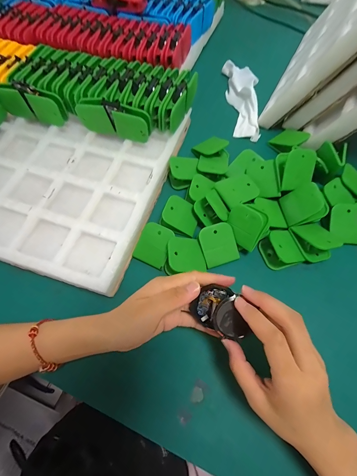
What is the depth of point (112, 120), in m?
0.363
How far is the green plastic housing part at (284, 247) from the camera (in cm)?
31.4
